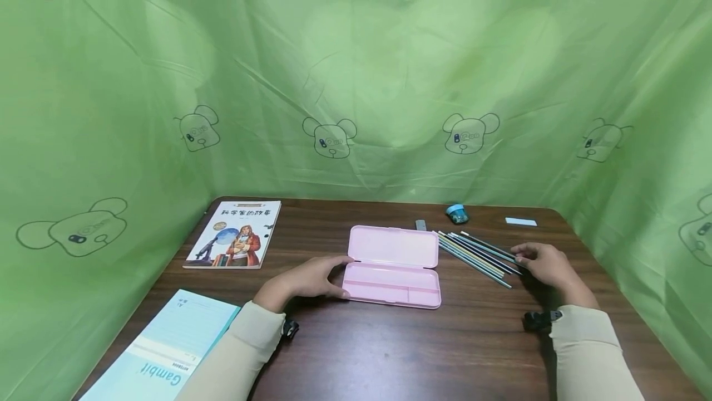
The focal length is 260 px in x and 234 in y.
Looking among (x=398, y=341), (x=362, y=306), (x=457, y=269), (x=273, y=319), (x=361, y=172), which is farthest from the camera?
(x=361, y=172)

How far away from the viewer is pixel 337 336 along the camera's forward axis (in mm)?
478

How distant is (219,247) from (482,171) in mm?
683

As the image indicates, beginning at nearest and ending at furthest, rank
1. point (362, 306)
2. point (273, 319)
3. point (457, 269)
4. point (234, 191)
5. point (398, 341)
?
point (273, 319) < point (398, 341) < point (362, 306) < point (457, 269) < point (234, 191)

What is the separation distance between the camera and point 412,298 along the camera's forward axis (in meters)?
0.521

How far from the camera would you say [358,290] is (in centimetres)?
52.8

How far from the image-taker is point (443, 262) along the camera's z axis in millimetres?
598

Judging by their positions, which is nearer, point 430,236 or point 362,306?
point 362,306

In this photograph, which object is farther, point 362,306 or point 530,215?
point 530,215

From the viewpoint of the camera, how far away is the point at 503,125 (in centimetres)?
56.9

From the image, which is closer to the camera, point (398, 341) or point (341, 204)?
point (398, 341)

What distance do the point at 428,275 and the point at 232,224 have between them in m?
0.505

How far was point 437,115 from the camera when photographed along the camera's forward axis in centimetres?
55.4

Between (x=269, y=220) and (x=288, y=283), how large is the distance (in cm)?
29.0

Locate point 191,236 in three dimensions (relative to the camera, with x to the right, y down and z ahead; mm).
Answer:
(-416, 102, 649)

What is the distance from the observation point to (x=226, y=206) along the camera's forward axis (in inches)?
28.57

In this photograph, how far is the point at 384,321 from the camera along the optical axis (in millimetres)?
501

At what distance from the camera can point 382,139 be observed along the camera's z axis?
593 mm

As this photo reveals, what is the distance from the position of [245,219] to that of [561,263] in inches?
28.20

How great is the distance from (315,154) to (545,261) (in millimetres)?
555

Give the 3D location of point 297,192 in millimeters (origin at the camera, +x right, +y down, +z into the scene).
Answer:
(-176, -22, 749)

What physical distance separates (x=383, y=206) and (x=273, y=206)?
31.2 cm

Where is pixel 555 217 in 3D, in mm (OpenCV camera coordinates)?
(544, 55, 714)
